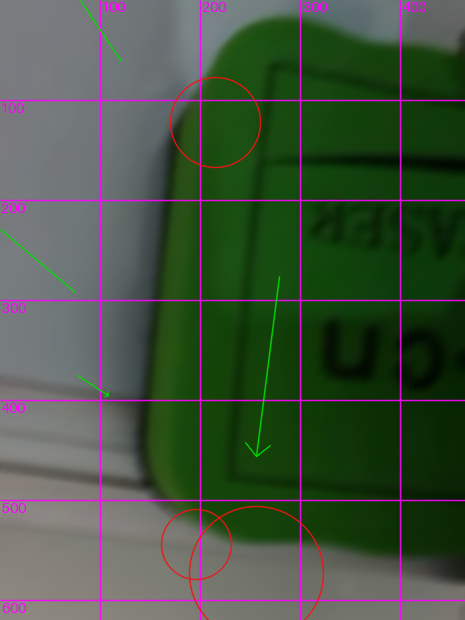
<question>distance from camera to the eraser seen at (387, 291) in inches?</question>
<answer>Around 3.9 inches</answer>
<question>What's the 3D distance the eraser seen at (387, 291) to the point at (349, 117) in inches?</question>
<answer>Around 0.8 inches</answer>
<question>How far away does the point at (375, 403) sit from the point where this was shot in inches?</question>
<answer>Around 3.9 inches</answer>
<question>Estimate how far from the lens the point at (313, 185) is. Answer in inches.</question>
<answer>Around 3.9 inches</answer>
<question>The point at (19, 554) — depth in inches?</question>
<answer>Around 4.7 inches</answer>
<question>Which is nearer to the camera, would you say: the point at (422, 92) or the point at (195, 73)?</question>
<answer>The point at (422, 92)</answer>
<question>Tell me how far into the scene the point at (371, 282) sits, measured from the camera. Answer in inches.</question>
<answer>Around 3.9 inches</answer>
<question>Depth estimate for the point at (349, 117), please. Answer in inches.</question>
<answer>Around 4.0 inches</answer>
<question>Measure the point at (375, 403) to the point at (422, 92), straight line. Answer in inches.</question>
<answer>Around 1.4 inches</answer>
